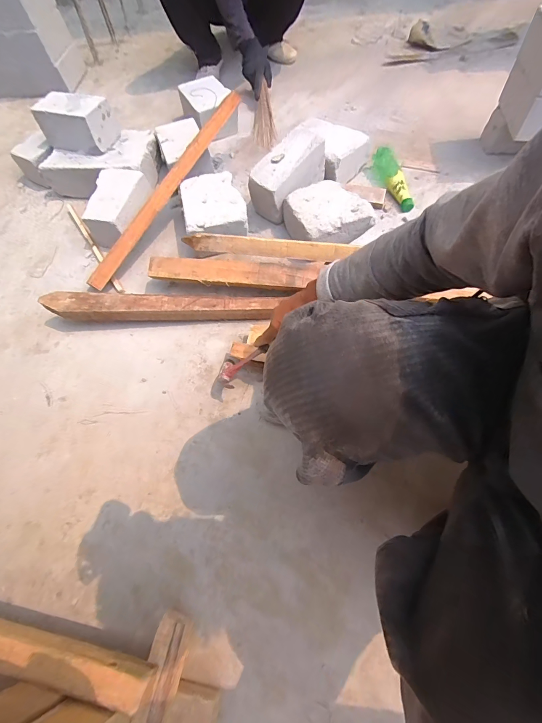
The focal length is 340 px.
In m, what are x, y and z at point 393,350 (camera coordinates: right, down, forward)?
(0.086, -0.008, 0.237)

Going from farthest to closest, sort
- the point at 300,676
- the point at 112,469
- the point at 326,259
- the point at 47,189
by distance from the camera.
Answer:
the point at 47,189 → the point at 326,259 → the point at 112,469 → the point at 300,676

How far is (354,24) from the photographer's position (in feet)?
4.992

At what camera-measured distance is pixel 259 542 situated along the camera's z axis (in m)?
0.579

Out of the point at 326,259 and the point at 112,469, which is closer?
the point at 112,469

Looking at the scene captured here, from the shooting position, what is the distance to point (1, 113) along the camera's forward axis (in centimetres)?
138.0

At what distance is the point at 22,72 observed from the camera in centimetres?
133.2

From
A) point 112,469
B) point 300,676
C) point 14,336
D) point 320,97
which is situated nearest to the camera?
point 300,676

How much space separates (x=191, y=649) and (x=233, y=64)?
1.724m

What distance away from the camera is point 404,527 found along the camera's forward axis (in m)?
0.577

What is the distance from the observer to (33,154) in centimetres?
105.7

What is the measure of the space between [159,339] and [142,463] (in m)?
0.288

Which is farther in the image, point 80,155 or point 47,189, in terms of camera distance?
point 47,189

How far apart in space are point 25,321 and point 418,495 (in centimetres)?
98.3

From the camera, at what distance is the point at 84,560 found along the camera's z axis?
58.2 centimetres

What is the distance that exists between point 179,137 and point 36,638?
3.886ft

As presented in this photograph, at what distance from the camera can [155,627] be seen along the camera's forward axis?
527 mm

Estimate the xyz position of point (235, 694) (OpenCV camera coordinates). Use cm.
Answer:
(-5.1, 48.1, 48.5)

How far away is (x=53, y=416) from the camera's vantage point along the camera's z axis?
0.719m

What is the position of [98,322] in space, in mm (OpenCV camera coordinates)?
(-419, -95, 817)

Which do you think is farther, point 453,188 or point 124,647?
point 453,188

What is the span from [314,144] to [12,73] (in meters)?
1.364

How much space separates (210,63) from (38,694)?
1.885 meters
